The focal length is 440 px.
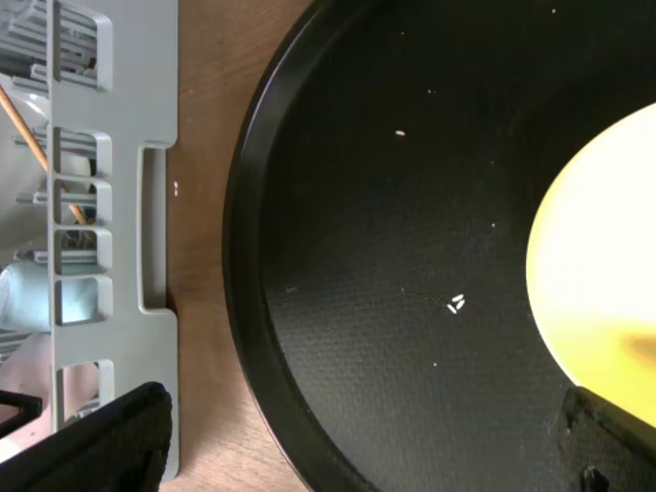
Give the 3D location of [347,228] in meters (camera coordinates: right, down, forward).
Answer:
(0.014, -0.011, 0.292)

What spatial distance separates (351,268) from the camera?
29.0cm

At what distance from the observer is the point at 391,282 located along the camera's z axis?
0.270 m

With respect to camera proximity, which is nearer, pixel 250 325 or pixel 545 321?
pixel 545 321

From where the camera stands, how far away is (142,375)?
0.408 meters

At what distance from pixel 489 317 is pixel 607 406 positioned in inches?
6.15

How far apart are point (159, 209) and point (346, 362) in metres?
0.242

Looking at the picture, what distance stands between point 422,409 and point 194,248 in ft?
0.831

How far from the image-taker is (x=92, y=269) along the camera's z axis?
0.382 m

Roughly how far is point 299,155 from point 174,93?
0.177 metres

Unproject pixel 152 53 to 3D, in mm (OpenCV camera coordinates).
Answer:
(-155, -171, 405)

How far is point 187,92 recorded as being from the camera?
0.417m

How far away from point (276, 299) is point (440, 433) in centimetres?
15.1

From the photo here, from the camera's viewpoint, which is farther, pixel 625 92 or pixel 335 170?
pixel 335 170

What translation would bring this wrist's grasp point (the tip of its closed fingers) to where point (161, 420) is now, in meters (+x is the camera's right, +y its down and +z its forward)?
(-0.042, 0.002, 0.000)

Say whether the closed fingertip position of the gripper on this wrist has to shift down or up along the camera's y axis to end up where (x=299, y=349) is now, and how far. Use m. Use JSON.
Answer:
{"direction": "down", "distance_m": 0.040}

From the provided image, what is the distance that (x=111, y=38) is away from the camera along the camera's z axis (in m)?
0.380

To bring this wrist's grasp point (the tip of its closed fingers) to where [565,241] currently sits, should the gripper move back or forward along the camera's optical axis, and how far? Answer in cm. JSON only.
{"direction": "forward", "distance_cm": 7.8}

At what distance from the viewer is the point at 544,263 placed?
6.72 inches

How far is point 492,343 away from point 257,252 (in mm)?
192

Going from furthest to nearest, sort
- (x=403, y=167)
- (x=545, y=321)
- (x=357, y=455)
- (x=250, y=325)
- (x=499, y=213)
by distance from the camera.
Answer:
(x=250, y=325) → (x=357, y=455) → (x=403, y=167) → (x=499, y=213) → (x=545, y=321)

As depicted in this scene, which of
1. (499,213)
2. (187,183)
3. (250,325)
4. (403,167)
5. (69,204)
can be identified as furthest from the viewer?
(187,183)

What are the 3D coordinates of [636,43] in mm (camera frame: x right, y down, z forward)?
(135, -89, 183)

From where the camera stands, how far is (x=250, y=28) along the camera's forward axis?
1.177ft

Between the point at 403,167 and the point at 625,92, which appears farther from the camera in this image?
the point at 403,167

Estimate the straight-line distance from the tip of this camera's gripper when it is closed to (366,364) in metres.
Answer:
0.194

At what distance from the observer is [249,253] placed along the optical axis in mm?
351
